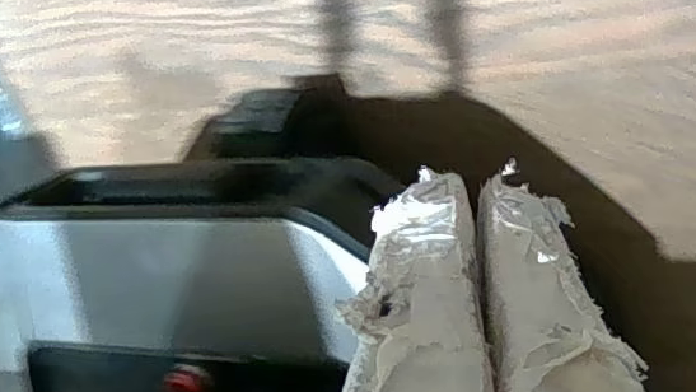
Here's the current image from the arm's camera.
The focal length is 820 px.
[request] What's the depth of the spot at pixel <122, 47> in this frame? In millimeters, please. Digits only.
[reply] 752
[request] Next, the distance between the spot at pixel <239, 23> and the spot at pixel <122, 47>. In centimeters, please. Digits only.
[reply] 12.7
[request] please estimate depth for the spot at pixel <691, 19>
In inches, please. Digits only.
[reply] 21.4
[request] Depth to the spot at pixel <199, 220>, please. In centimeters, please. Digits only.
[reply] 56.0
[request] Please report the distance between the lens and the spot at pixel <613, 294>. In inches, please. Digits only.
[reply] 25.9
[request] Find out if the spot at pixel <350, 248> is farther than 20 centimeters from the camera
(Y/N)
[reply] Y
